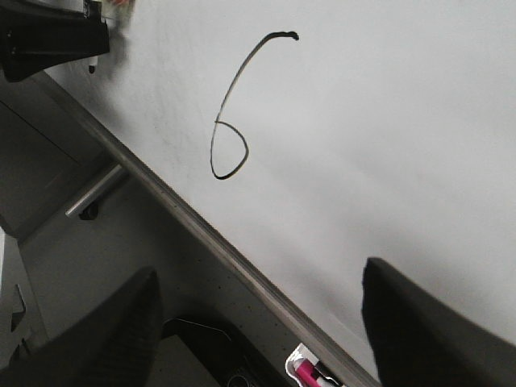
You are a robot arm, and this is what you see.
What vertical offset, in the gripper frame, lies between the short thin dark stroke and the gripper's approach axis?
=> 0.071 m up
Left/right offset of the short thin dark stroke with respect to the end effector?
=> 0.008 m to the right
What advance is still needed to bring the fingertips level with the short thin dark stroke?
=> 0.149 m
